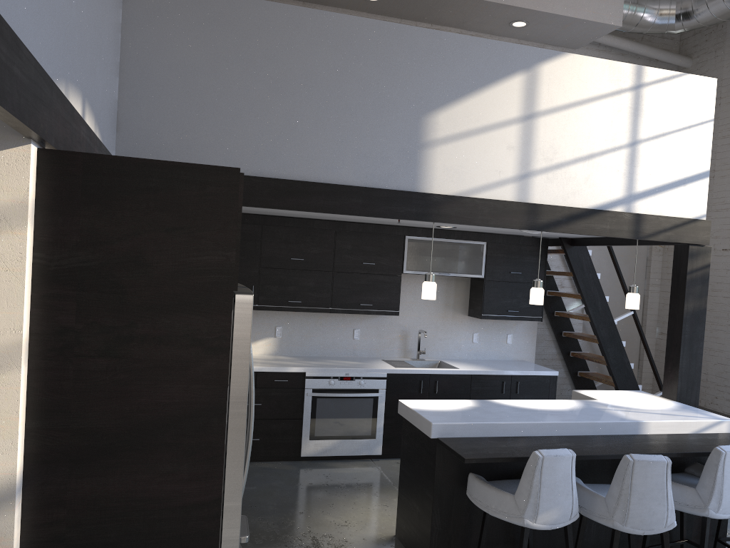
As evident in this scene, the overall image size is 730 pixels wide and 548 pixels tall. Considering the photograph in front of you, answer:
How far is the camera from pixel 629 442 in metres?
3.98

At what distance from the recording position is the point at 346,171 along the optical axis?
417 centimetres

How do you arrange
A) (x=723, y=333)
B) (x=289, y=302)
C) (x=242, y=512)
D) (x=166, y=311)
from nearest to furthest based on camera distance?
(x=166, y=311), (x=242, y=512), (x=289, y=302), (x=723, y=333)

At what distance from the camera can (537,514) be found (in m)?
3.40

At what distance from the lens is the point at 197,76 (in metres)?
3.88

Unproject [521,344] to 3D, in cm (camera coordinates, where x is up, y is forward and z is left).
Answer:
(-70, 720, -178)

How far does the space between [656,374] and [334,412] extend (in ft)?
12.2

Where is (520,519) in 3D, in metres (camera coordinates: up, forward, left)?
(-1.27, 3.41, -0.84)

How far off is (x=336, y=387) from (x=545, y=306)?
10.1 ft

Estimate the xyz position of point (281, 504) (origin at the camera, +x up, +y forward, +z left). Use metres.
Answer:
(-1.69, 4.86, 0.64)

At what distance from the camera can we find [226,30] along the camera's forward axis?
3916 millimetres

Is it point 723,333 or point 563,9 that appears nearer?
point 563,9

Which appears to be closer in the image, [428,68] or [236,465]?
[236,465]

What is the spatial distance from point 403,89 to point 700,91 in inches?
95.7

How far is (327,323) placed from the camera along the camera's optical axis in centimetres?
657

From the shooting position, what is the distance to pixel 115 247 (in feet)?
6.59

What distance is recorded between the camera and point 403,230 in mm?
6391

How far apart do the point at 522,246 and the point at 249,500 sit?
380cm

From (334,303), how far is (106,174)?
4314 millimetres

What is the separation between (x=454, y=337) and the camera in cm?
697

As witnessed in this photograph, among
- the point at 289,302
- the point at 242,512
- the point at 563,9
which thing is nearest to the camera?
the point at 242,512

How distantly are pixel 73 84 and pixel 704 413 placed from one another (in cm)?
451

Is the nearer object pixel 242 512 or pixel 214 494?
pixel 214 494
